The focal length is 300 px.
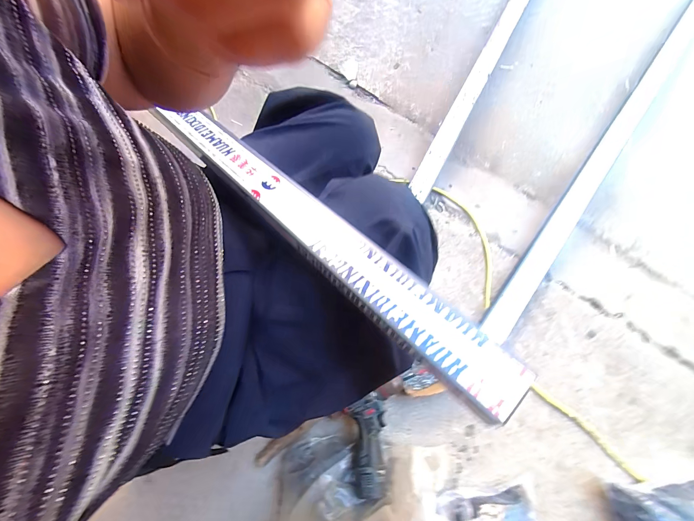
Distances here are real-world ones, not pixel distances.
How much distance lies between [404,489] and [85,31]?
732 mm

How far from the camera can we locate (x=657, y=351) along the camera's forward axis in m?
0.708

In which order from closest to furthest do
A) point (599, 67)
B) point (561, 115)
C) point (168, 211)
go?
point (168, 211), point (561, 115), point (599, 67)

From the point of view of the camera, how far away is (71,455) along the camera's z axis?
0.155 m

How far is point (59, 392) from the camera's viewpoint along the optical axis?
15.1 centimetres

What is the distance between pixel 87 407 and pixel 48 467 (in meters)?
0.027

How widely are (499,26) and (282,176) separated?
3.671ft

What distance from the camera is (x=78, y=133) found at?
0.176 metres

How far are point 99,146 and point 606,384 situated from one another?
97.4 centimetres

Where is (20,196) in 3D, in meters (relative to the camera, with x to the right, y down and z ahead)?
(-0.169, -0.033, 0.153)

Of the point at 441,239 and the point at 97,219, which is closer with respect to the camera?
the point at 97,219

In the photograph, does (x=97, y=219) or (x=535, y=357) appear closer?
(x=97, y=219)

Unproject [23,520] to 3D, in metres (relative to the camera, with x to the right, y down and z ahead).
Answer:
(-0.151, 0.121, 0.138)

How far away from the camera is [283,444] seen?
2.093ft

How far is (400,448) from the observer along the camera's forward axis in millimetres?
625

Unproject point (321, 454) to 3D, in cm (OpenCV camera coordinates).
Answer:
(-5.4, 41.2, 63.2)

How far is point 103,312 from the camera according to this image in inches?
6.77

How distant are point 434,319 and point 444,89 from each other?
3.201 ft

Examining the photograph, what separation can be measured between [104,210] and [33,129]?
50mm

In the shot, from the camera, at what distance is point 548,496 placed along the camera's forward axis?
630 millimetres

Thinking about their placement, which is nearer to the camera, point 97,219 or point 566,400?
point 97,219

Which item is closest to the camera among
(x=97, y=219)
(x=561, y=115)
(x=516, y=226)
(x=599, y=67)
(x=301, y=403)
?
(x=97, y=219)

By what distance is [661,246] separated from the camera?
85.2 centimetres
